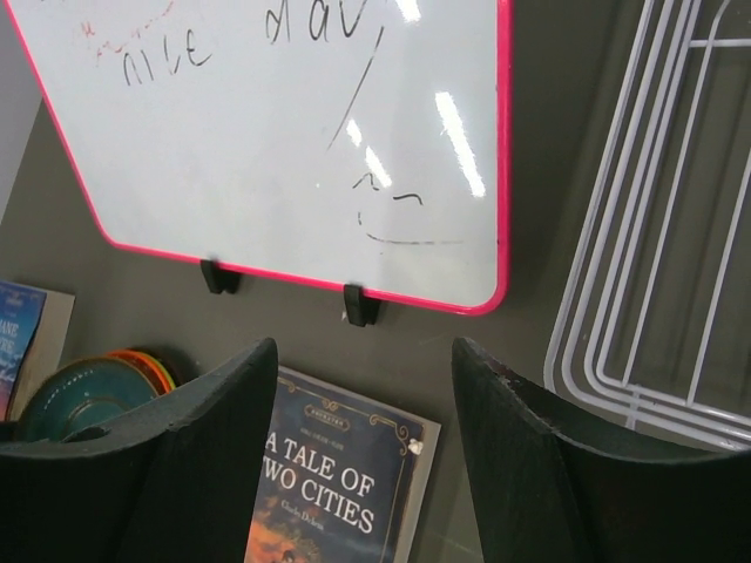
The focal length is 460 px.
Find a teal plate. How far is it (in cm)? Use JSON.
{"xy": [95, 389], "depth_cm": 40.4}
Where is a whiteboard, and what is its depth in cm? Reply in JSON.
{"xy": [309, 141], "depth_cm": 27.9}
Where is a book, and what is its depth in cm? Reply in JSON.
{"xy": [347, 460], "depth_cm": 30.1}
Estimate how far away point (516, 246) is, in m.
0.298
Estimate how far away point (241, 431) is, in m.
0.107
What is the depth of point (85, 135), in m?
0.403
